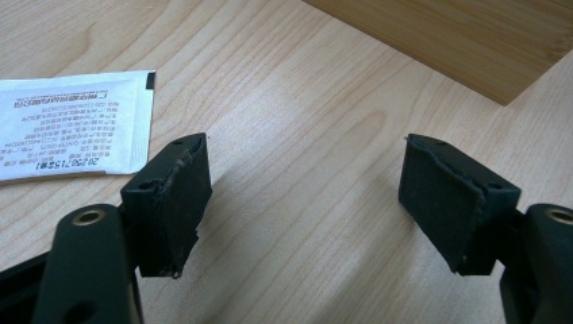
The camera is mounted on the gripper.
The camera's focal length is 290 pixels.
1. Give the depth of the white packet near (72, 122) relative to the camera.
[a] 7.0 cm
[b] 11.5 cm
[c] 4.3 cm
b
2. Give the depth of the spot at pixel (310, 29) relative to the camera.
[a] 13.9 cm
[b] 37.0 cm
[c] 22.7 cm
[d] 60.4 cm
a
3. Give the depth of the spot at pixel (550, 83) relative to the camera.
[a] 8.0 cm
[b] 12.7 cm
b
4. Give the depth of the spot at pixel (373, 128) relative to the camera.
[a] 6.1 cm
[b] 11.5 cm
b
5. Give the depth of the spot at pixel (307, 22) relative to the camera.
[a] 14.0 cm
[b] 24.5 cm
a
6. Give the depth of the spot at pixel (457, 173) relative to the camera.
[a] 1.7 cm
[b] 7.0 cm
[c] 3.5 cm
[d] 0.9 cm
b
